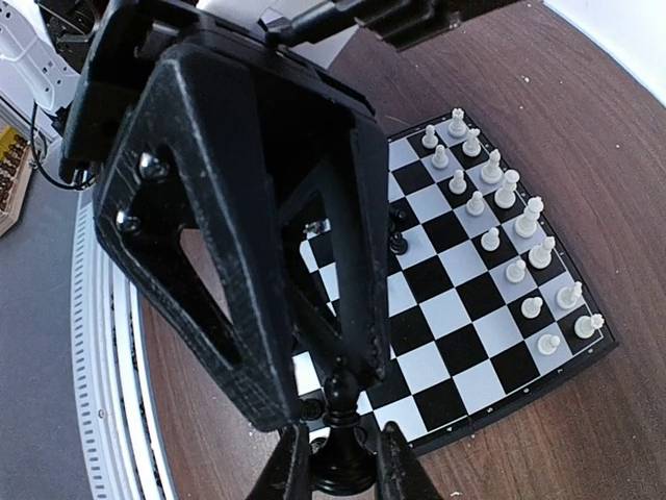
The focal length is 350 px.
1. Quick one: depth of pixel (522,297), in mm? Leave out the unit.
253
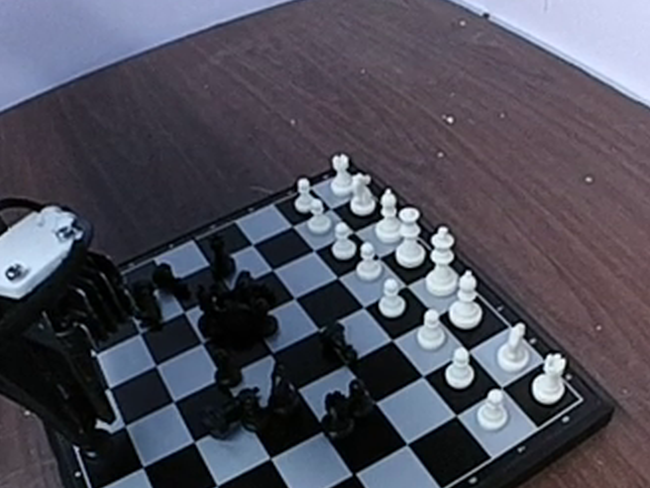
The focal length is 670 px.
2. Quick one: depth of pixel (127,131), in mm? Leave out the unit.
639
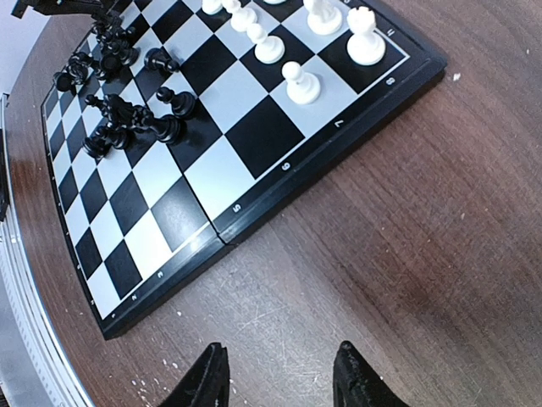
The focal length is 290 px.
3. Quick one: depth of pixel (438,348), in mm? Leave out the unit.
113
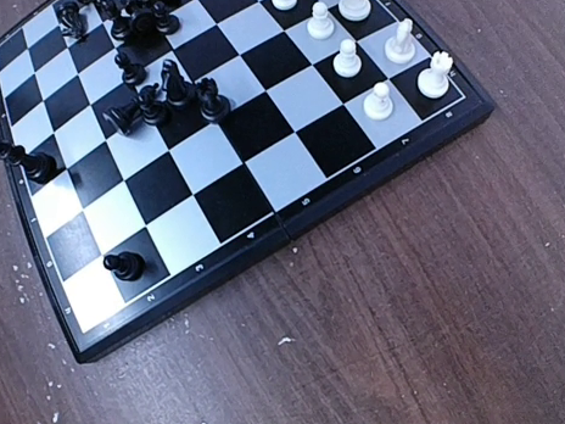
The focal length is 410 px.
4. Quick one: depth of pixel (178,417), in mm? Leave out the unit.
208
